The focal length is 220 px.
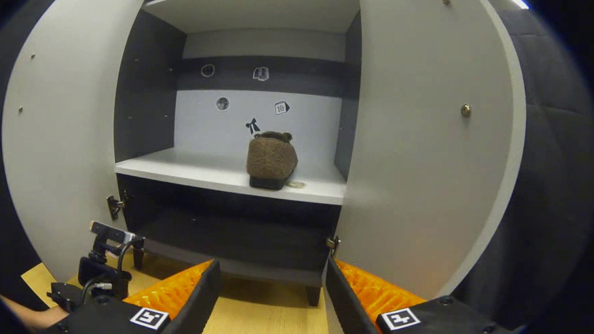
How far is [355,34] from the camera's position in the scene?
16.01 inches

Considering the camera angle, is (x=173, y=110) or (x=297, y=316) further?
(x=173, y=110)

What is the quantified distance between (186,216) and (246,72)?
0.489m

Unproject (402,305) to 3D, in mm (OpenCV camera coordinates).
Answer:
(54, 75, 76)

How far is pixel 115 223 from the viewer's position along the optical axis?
327 mm

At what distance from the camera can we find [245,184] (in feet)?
1.147

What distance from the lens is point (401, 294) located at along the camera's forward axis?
0.086 meters

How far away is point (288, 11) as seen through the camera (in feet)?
1.356

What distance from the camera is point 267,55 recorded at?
0.541 meters

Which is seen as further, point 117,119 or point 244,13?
point 244,13

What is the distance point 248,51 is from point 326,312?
796 mm

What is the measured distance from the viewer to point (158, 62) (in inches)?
16.86

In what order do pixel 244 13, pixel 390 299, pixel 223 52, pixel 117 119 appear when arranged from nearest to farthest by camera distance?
pixel 390 299
pixel 117 119
pixel 244 13
pixel 223 52

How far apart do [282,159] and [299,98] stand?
12.35 inches

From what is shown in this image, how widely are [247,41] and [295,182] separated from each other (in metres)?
0.493

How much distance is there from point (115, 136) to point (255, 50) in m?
0.456

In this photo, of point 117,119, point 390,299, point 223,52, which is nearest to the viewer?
point 390,299

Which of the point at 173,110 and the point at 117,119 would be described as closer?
the point at 117,119

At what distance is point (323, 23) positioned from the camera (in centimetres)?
46.7

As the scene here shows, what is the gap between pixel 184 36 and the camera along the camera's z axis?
50.5cm

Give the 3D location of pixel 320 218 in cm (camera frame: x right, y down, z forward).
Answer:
(7.2, 16.9, 61.8)

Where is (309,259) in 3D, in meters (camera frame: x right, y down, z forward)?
(0.030, 0.223, 0.424)

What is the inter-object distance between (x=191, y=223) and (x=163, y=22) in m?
0.642
